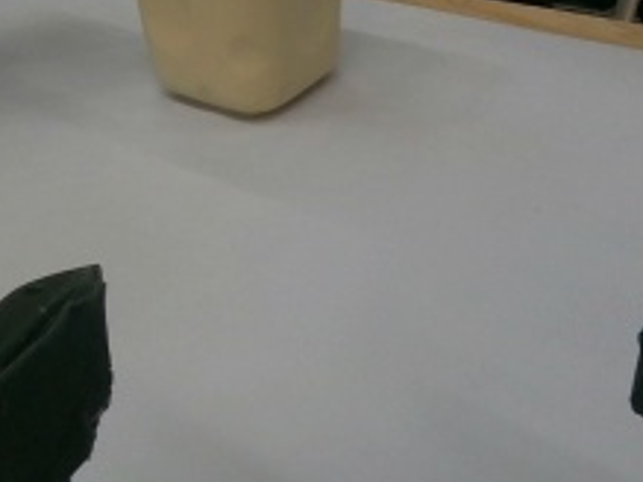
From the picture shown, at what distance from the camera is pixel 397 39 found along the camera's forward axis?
1.312 feet

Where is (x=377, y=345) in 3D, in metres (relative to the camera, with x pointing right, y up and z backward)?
(0.018, -0.034, -0.206)

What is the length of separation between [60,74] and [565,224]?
291 mm

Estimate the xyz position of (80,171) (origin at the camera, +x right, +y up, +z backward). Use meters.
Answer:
(-0.111, 0.032, -0.292)

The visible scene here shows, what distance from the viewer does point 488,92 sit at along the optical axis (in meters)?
0.340

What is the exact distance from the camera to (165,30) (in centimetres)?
31.2

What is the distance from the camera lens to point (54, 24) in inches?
17.27

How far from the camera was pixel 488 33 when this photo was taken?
0.404 meters

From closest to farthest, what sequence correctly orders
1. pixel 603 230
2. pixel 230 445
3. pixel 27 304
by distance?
pixel 27 304, pixel 230 445, pixel 603 230

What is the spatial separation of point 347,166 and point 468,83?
0.341 feet

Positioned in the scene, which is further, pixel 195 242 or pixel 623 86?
pixel 623 86

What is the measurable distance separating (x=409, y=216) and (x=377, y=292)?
47mm

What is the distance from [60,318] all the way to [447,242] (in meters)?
0.187

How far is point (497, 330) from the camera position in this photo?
20.9 cm

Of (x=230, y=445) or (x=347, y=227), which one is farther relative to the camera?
(x=347, y=227)

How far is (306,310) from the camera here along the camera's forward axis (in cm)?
21.9

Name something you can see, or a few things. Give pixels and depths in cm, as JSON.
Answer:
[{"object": "cup", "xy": [236, 4], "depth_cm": 28.2}]

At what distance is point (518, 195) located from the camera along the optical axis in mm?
268
